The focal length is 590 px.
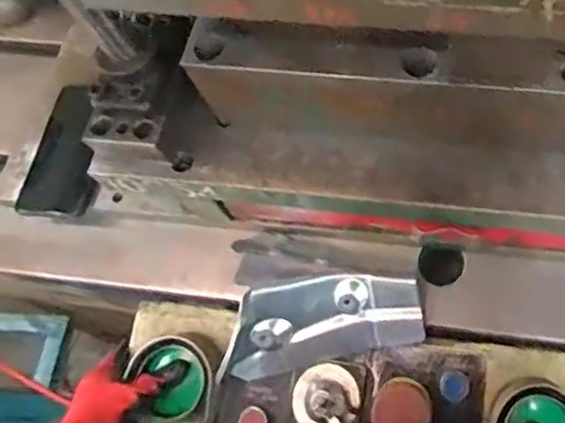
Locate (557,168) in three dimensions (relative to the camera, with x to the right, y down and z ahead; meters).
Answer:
(0.248, -0.036, 0.495)

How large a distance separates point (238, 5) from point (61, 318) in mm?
974

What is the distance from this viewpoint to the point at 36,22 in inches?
34.02

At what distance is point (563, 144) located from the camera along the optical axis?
1.619 feet

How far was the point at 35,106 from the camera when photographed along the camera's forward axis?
0.806m

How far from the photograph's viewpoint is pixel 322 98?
0.548 m

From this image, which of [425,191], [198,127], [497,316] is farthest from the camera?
[497,316]

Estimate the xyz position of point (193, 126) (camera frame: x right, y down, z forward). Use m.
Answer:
(-0.082, -0.085, 0.591)

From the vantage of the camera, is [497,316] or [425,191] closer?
[425,191]

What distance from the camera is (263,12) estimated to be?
330mm

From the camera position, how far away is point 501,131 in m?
0.506

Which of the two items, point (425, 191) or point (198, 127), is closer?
point (425, 191)

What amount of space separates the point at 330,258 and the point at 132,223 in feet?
0.779

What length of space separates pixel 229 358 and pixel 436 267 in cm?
24.6

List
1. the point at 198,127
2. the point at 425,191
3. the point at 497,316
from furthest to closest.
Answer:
the point at 497,316, the point at 198,127, the point at 425,191

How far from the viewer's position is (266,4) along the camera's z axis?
1.059 ft

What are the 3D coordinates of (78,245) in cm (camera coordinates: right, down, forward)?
(-22.2, 3.1, 74.7)

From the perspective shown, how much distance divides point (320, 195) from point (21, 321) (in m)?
0.814

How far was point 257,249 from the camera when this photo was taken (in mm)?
648

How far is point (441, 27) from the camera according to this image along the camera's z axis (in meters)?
0.310

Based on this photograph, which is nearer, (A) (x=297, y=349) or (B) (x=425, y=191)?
(B) (x=425, y=191)

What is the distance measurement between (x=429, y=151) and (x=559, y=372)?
10.65 inches

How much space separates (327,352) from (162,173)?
247mm
